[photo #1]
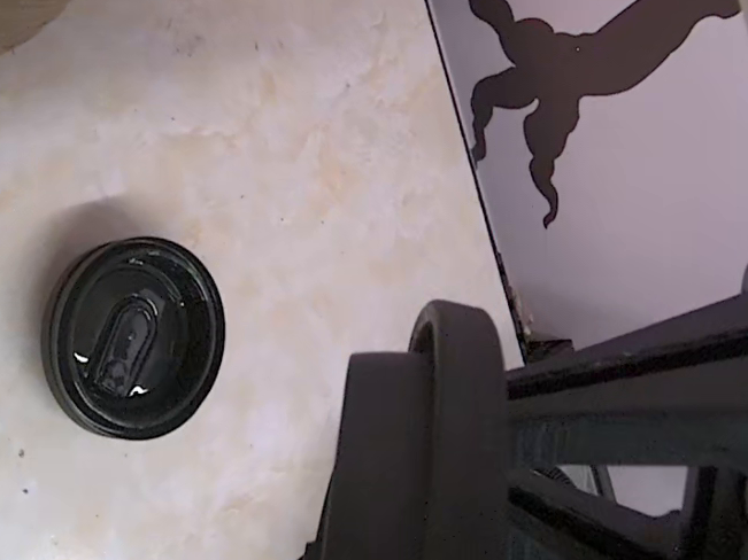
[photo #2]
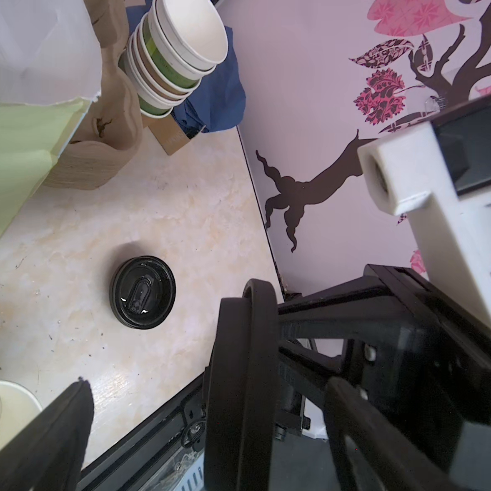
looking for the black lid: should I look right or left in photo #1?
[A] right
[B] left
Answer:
B
